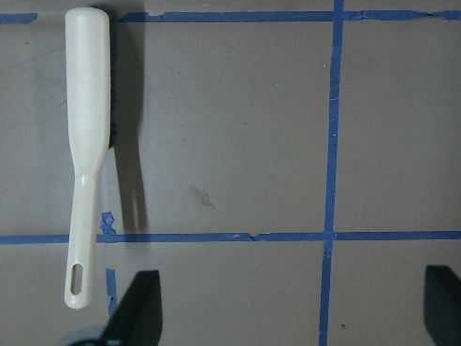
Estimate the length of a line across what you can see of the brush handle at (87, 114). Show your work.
Physical size ≈ 26.9 cm
Edges: (87, 304), (88, 7)
Apparent size = √((88 − 87)² + (304 − 7)²) = 297 px
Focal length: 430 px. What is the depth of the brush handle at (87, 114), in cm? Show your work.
Distance = focal length × physical size ÷ apparent size = 430 × 26.9 ÷ 297 = 38.9 cm
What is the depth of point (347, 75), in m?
0.45
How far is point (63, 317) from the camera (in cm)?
50.5
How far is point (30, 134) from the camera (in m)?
0.46
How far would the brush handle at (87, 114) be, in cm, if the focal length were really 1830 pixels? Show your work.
Distance = focal length × physical size ÷ apparent size = 1830 × 26.9 ÷ 297 = 165.7 cm
